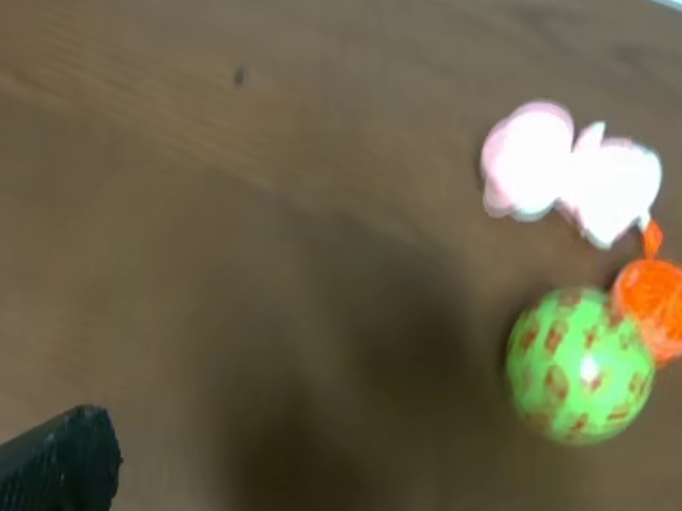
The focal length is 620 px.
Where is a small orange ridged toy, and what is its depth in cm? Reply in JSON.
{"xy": [658, 293], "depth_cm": 32.9}
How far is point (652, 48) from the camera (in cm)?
50.6
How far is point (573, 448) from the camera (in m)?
0.296
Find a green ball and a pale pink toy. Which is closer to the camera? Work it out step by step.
Green ball: pixel (581, 366), depth ≈ 25.5 cm
Pale pink toy: pixel (598, 178), depth ≈ 35.4 cm
Compare the depths: 25.5 < 35.4
Closer to the camera: green ball
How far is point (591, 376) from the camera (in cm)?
25.4
